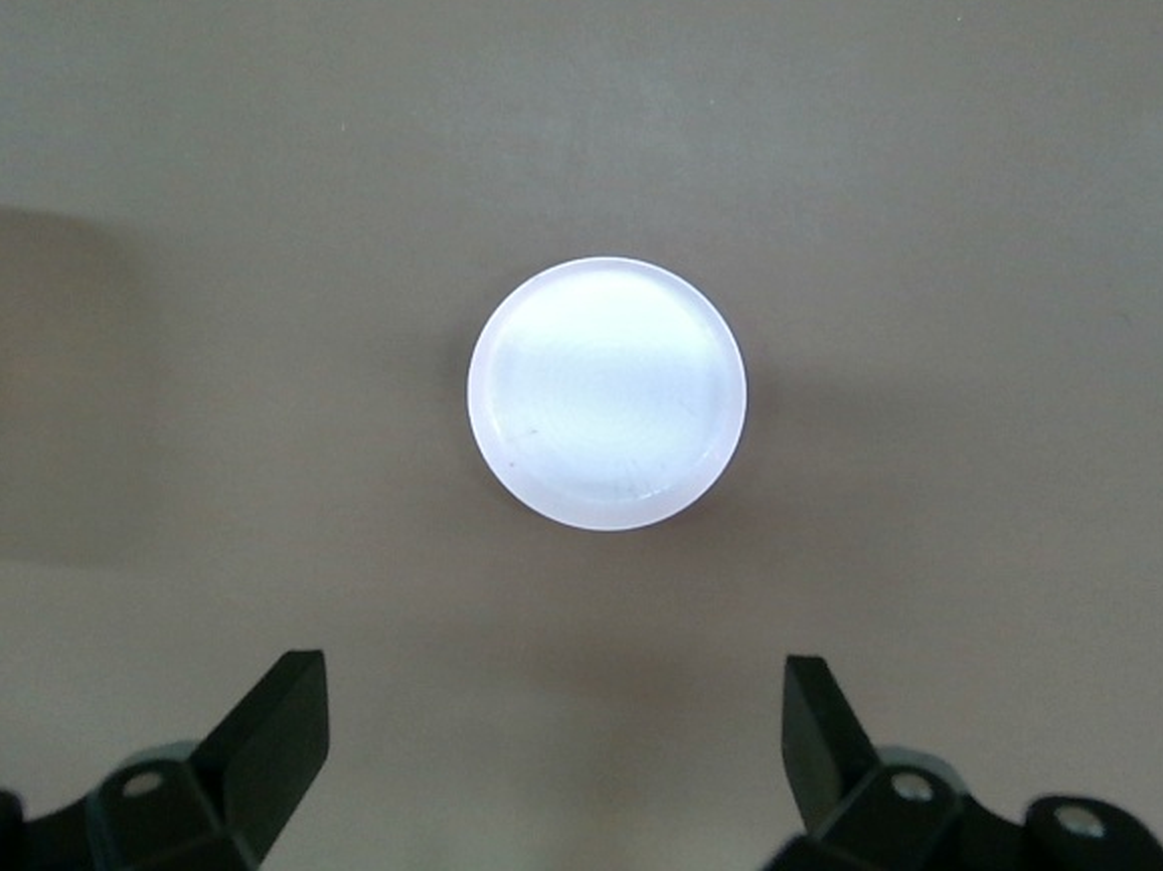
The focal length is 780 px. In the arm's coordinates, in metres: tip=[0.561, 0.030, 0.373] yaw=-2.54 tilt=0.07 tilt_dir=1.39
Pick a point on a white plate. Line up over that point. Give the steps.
White plate: at (606, 397)
Where the gripper would land: (620, 388)
Offset right in the image ≈ -0.010 m
Offset up in the image ≈ -0.007 m
Image right, in the arm's axes = (cos(yaw), sin(yaw)) = (cos(-2.54), sin(-2.54)) = (-0.824, -0.566)
Image up, in the arm's axes = (-sin(yaw), cos(yaw)) = (0.566, -0.824)
Move = offset right · image right + offset up · image up = -0.010 · (-0.824, -0.566) + (-0.007) · (0.566, -0.824) = (0.004, 0.011) m
Goal = tip + move = (0.561, 0.030) + (0.004, 0.011) = (0.565, 0.041) m
Distance to move = √(0.004² + 0.011²) = 0.012 m
Lined up before the move (within 0.02 m)? 0.012 < 0.02, so yes
